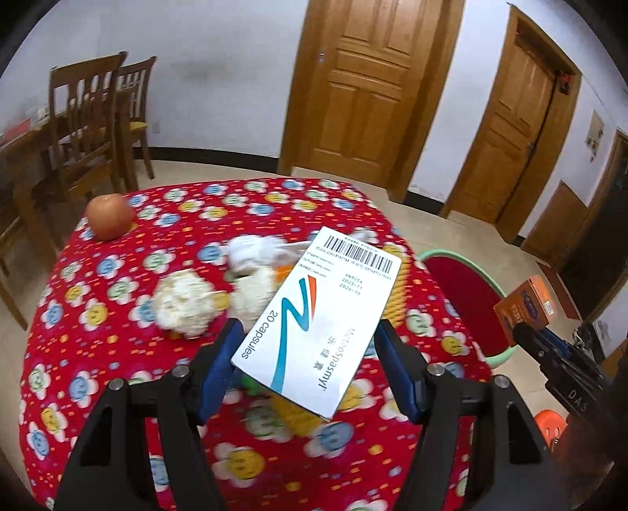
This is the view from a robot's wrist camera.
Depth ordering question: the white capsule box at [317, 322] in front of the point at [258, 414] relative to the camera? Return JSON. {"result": true}
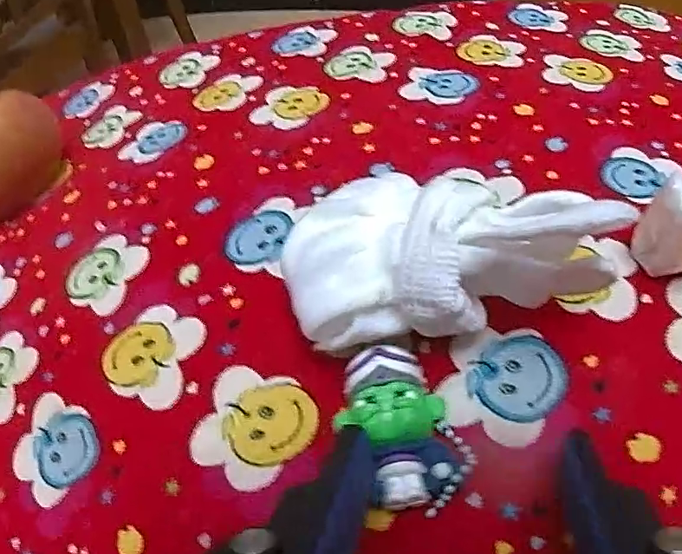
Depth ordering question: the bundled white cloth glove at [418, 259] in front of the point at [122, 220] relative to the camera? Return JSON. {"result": true}
